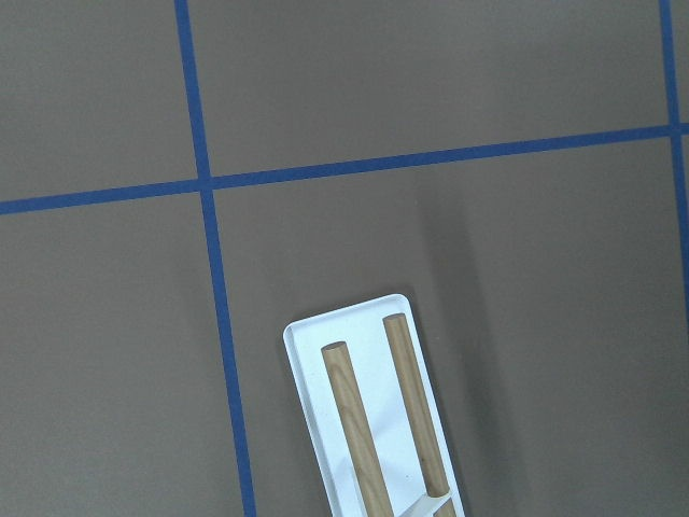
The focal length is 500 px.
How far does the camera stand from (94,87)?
386mm

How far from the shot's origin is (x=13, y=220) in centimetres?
38.5

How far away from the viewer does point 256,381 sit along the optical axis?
40.5cm

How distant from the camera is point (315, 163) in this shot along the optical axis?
0.40 metres

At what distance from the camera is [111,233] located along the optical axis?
39.1 centimetres

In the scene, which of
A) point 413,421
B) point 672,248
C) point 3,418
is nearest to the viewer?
point 413,421

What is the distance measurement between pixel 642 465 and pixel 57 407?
0.49 meters

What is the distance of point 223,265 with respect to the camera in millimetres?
400

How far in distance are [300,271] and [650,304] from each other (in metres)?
0.30

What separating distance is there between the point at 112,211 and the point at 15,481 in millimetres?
225

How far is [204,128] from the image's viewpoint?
1.295ft

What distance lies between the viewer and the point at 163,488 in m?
0.40

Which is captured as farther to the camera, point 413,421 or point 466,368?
point 466,368

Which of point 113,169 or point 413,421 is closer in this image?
point 413,421

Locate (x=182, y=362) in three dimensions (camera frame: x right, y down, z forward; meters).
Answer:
(-0.129, 0.080, 0.399)

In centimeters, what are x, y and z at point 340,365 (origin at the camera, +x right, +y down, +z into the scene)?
(-0.2, 5.8, 28.0)

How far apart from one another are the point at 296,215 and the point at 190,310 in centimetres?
11.3

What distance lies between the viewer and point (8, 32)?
379 mm

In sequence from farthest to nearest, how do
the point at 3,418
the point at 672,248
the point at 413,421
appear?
the point at 672,248 → the point at 3,418 → the point at 413,421

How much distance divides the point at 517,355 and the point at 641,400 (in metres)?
0.12

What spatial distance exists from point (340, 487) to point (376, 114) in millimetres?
307

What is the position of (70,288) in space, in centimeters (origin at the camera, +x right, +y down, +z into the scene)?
(-21.4, 2.1, 39.0)

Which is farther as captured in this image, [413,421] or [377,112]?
[377,112]
